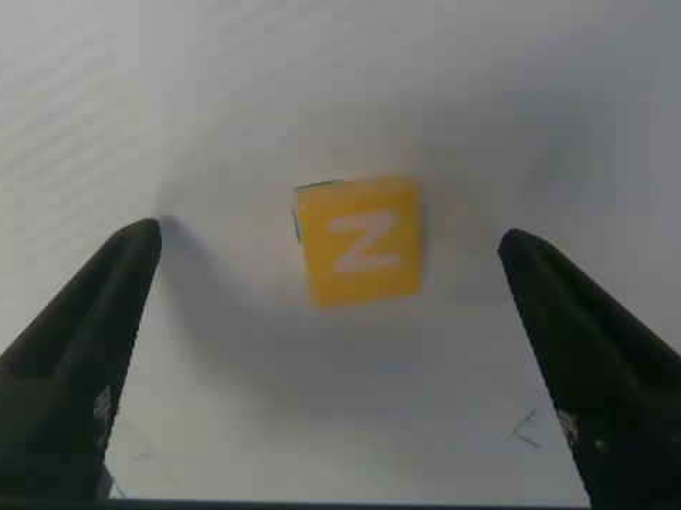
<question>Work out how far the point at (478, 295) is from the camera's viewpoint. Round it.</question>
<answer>Its depth is about 15 centimeters.</answer>
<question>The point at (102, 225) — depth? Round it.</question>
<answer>12 centimeters or so.</answer>
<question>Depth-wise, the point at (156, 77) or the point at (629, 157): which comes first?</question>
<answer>The point at (156, 77) is the nearer one.</answer>
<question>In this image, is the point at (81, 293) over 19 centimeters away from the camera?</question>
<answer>no</answer>
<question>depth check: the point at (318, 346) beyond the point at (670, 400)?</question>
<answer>yes</answer>
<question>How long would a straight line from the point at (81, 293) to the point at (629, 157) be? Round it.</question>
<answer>15 centimeters or so.</answer>
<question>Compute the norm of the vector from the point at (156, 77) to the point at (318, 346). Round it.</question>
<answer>About 9 centimeters.</answer>
